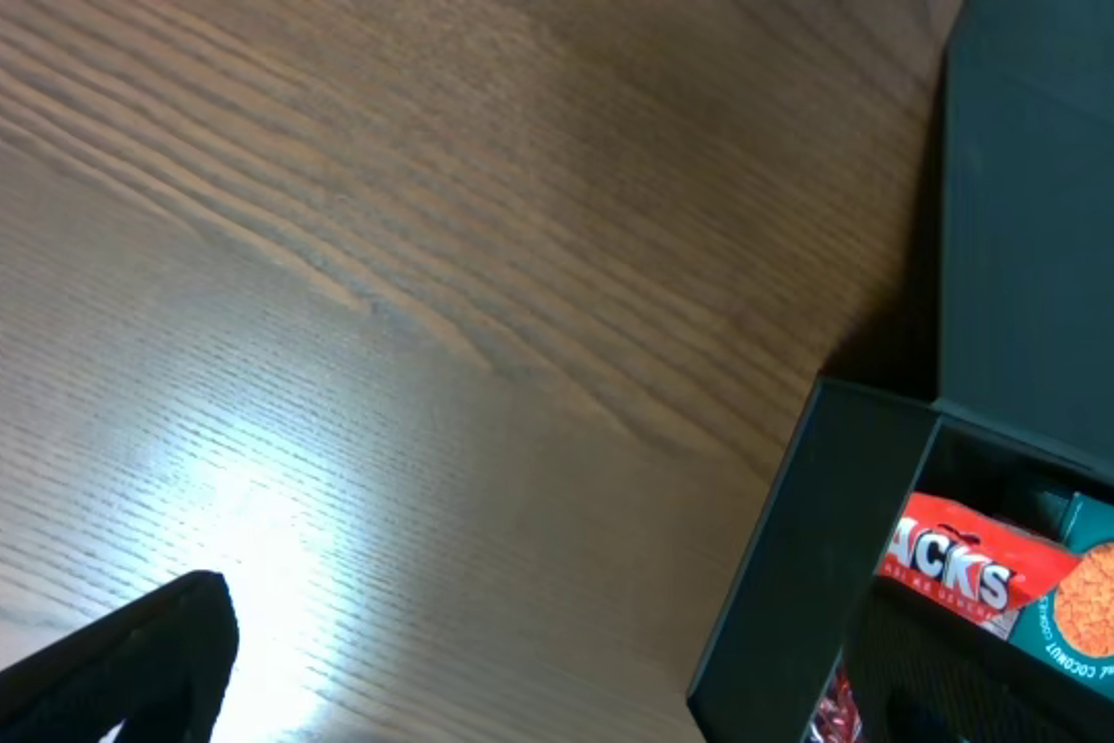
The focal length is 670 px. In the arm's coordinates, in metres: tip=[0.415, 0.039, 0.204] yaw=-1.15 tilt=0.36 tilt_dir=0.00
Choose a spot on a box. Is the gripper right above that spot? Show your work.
Box: pixel (1018, 374)
Going straight down, the gripper lands at: (460, 387)
Error right in the picture: about 0.214 m
Error up in the picture: about 0.013 m
Picture right, in the arm's axes = (cos(yaw), sin(yaw)) = (cos(-1.15), sin(-1.15)) = (0.408, -0.913)
Picture up, in the arm's axes = (-sin(yaw), cos(yaw)) = (0.913, 0.408)
Move = error right * picture right + error up * picture up = 0.214 * (0.408, -0.913) + 0.013 * (0.913, 0.408) = (0.099, -0.190) m
Target = tip + move = (0.415, 0.039) + (0.099, -0.190) = (0.514, -0.151) m
Length of the move = sqrt(0.099^2 + (-0.190)^2) = 0.214 m
Lined up (within 0.02 m)? 0.214 >= 0.02, so no
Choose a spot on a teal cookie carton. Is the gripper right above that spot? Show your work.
Teal cookie carton: pixel (1092, 628)
Going straight down, the gripper lands at: (460, 387)
Error right in the picture: about 0.288 m
Error up in the picture: about -0.109 m
Picture right, in the arm's axes = (cos(yaw), sin(yaw)) = (cos(-1.15), sin(-1.15)) = (0.408, -0.913)
Picture up, in the arm's axes = (-sin(yaw), cos(yaw)) = (0.913, 0.408)
Move = error right * picture right + error up * picture up = 0.288 * (0.408, -0.913) + (-0.109) * (0.913, 0.408) = (0.018, -0.307) m
Target = tip + move = (0.415, 0.039) + (0.018, -0.307) = (0.433, -0.268) m
Length of the move = sqrt(0.018^2 + (-0.307)^2) = 0.308 m
Lined up (within 0.02 m)? 0.308 >= 0.02, so no
